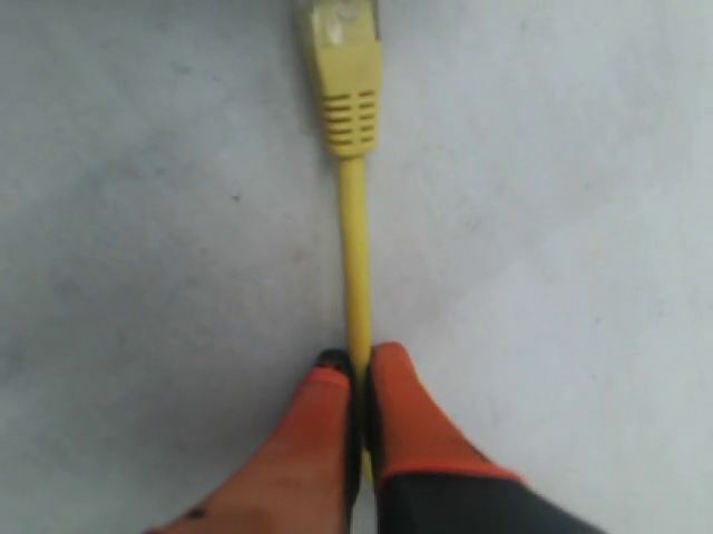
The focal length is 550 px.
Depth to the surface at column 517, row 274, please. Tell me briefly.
The distance from the camera to the surface at column 517, row 274 is 13.8 cm.

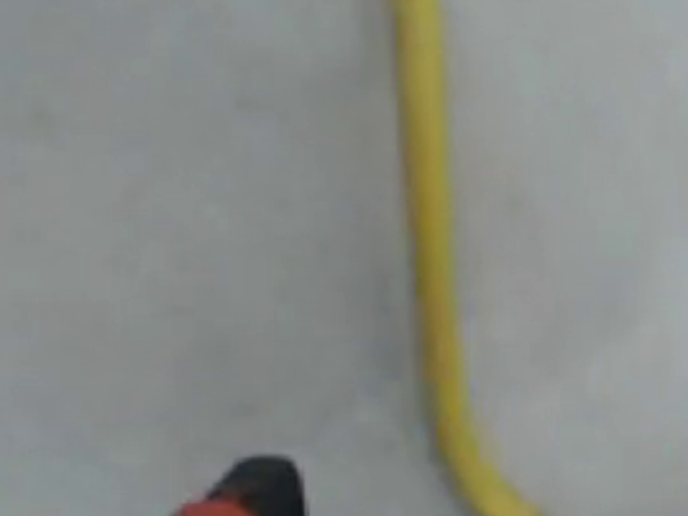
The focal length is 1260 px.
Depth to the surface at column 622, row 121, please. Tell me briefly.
The distance from the camera to the surface at column 622, row 121 is 15.2 cm.

